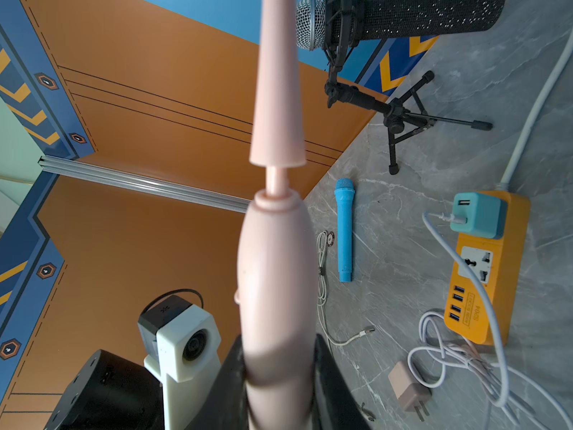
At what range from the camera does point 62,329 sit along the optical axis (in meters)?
0.69

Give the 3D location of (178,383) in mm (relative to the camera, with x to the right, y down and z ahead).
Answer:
(-71, 103, 158)

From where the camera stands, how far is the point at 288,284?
65 mm

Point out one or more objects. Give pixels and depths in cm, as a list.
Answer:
- teal adapter [477,215]: 24.8 cm
- orange power strip [506,265]: 26.4 cm

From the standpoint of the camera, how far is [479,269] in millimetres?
279

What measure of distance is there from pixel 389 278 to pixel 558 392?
0.23 meters

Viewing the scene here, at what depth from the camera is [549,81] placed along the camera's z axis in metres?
0.27

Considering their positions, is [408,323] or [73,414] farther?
[408,323]

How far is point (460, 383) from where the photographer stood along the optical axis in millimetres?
309

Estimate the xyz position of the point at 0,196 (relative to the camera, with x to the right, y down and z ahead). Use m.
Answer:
(-1.490, -0.088, 1.205)

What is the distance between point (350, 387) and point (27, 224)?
1.03 metres

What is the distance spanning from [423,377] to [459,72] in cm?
43.3

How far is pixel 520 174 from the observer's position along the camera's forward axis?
0.28 meters

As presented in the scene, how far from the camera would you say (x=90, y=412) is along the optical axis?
179 mm

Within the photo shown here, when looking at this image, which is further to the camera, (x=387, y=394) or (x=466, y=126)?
(x=387, y=394)

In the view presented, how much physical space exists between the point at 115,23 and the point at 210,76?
0.19 m

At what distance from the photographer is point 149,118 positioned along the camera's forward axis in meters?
0.66

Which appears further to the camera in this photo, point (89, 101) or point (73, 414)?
point (89, 101)
